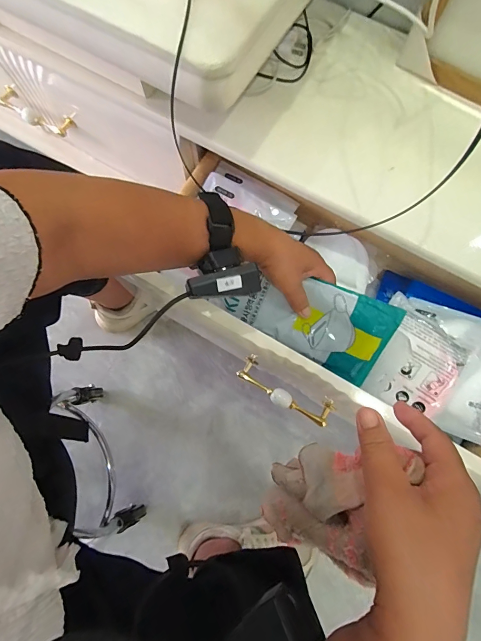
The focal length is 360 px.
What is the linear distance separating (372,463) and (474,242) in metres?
0.36

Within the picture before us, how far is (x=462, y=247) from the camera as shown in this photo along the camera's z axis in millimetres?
447

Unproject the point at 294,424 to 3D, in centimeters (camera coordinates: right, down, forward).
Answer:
(11.0, 20.9, 71.6)

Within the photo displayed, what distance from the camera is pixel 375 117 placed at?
1.576 ft

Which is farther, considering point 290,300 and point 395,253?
point 395,253

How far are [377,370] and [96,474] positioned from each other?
57.6cm

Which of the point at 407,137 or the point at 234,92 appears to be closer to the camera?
the point at 234,92

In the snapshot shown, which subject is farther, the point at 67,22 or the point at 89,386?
the point at 89,386

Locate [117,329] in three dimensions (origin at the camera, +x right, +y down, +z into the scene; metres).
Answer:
(-0.265, 0.020, 0.767)

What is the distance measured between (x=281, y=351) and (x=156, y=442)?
1.442 feet

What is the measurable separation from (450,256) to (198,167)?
0.38m

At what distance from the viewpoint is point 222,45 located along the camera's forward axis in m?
0.33

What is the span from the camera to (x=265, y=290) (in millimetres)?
445

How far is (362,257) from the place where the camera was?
1.739 ft

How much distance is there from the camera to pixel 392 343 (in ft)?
1.60

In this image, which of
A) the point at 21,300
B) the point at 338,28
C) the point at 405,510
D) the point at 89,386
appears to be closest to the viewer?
the point at 405,510

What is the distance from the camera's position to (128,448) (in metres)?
0.73

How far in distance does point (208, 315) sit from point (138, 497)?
0.47 metres

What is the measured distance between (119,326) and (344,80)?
598 mm

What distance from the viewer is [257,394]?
2.419ft

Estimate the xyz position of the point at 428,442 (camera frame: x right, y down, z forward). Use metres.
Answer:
(0.130, 0.085, 0.246)

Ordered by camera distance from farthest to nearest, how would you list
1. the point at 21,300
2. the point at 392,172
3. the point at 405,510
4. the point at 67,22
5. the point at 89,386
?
the point at 89,386 → the point at 392,172 → the point at 67,22 → the point at 21,300 → the point at 405,510

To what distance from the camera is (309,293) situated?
1.431ft
